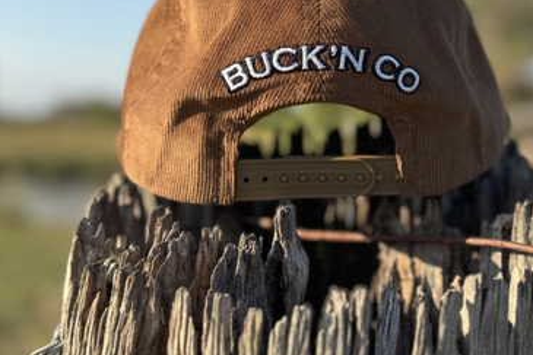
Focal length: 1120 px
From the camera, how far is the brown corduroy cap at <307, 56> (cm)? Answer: The brown corduroy cap at <307, 56> sits about 52.3 centimeters away.
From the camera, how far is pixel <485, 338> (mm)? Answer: Roughly 449 millimeters.
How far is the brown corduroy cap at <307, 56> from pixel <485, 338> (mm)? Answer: Around 155 millimeters.
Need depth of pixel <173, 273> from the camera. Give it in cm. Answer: The camera is 47.6 centimeters from pixel <173, 273>.
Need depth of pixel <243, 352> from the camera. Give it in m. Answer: Maybe 0.439 meters.
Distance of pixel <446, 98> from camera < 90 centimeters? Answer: Yes.
